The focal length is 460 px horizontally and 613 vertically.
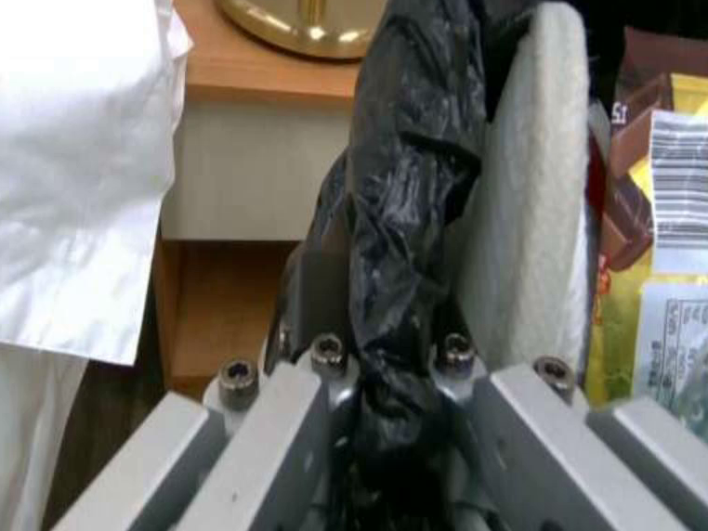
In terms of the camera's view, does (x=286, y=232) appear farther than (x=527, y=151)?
Yes

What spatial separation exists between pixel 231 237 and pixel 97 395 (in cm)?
34.0

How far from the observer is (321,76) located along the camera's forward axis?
17.30 inches

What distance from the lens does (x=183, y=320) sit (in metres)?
0.68

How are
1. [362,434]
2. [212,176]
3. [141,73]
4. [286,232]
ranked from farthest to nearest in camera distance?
[286,232]
[212,176]
[141,73]
[362,434]

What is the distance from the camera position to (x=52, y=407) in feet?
0.84

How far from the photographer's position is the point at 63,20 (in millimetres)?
175

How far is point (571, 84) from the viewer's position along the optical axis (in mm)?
113

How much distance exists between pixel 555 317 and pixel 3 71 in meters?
0.20

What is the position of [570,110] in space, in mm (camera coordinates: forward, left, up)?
(113, -52, 28)

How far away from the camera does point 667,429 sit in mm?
77

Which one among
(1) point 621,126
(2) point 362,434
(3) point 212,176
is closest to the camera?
(2) point 362,434

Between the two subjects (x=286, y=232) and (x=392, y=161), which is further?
(x=286, y=232)

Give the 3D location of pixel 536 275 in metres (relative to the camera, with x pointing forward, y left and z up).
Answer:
(0.115, -0.045, -0.002)

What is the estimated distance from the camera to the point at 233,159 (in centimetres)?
44.5

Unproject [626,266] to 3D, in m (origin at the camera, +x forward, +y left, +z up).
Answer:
(0.149, -0.085, 0.000)

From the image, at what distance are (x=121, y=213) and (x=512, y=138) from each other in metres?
0.19

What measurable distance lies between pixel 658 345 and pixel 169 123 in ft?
0.71

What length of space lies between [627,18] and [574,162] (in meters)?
0.07

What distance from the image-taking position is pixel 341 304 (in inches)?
4.18

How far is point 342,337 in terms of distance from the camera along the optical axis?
102mm

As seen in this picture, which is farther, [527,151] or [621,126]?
[621,126]

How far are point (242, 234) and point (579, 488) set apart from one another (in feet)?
1.53
